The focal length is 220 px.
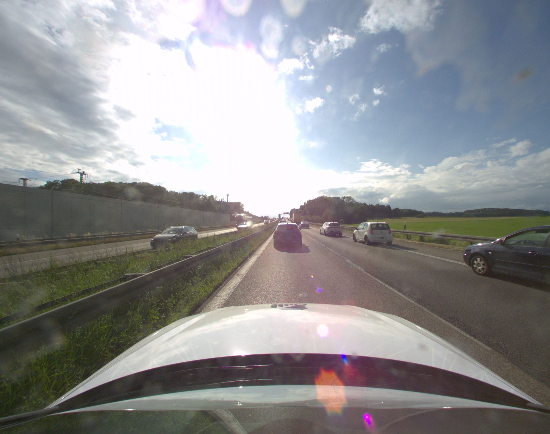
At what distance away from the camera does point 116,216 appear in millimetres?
34108

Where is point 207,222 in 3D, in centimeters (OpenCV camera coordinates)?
(-2172, 181, 7325)

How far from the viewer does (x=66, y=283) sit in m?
3.45

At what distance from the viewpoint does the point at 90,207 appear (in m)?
29.8

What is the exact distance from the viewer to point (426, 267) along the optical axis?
6.81 metres

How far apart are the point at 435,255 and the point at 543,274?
5198mm

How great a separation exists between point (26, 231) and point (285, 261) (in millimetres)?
28338

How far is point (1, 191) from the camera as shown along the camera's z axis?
20.9 meters

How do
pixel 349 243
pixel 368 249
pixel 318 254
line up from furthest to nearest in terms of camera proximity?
pixel 349 243, pixel 368 249, pixel 318 254

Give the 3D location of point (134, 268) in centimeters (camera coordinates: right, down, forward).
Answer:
(-297, 107, 481)

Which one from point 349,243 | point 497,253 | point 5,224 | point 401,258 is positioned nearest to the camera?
point 497,253

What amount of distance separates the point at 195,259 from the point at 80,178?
64043mm

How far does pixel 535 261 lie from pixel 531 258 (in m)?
0.10

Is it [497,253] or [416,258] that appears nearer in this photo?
[497,253]

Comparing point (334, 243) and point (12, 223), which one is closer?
point (334, 243)

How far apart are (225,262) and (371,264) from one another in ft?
16.2

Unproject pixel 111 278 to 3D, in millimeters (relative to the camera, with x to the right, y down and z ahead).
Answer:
(-2815, 1046, 3948)

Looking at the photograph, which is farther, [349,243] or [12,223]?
[12,223]

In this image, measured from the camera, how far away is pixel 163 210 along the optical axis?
46.9 meters

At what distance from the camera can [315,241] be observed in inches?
664

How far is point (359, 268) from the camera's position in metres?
6.80

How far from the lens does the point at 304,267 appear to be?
23.8 ft

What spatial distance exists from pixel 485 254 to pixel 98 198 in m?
38.9
